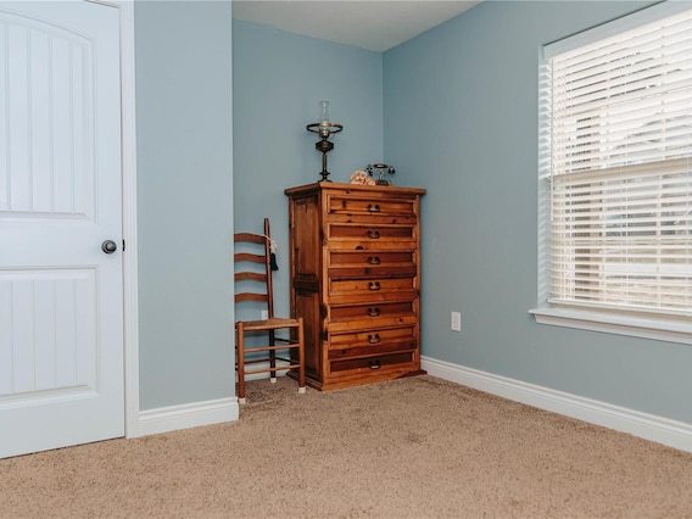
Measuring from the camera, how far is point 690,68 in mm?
2283

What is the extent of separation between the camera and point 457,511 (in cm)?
174

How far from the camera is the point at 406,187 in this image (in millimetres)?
3805

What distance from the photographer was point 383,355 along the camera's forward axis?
348 centimetres

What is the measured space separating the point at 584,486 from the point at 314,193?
2140 mm

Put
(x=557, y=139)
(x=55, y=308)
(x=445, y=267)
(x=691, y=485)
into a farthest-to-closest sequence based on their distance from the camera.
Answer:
(x=445, y=267) → (x=557, y=139) → (x=55, y=308) → (x=691, y=485)

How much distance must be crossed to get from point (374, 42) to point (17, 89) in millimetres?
2446

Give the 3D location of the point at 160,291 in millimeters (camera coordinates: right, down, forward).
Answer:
(-881, 153, 2500)

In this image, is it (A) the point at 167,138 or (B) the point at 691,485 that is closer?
(B) the point at 691,485

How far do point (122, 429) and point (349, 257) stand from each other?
1.60 metres

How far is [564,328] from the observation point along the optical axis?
2763mm

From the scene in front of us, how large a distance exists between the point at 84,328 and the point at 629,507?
2.23 meters

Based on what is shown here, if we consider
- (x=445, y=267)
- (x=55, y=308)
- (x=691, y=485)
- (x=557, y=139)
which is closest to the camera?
(x=691, y=485)

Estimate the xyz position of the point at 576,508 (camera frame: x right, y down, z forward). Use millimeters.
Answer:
(760, 821, 1750)

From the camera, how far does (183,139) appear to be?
8.38 feet

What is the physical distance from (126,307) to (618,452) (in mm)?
2239

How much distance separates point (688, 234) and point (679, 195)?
0.18 meters

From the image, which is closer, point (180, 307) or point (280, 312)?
point (180, 307)

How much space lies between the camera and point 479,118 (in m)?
3.24

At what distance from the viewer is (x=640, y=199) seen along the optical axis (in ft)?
8.12

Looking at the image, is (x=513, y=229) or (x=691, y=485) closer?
(x=691, y=485)

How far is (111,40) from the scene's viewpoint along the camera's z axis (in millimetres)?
2373

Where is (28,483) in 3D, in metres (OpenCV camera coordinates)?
(-1.17, 0.82, 1.94)
